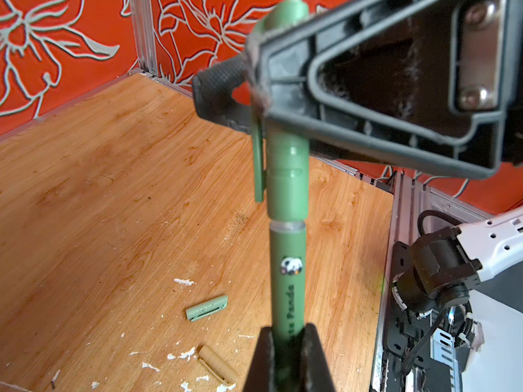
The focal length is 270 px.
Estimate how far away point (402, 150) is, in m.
0.077
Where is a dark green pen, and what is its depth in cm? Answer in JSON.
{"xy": [288, 279], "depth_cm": 8.3}
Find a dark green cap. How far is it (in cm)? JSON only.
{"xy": [287, 163], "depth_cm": 7.5}
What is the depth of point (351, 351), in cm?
39.2
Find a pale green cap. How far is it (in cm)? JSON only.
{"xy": [207, 307], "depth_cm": 37.5}
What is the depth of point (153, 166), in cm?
52.2
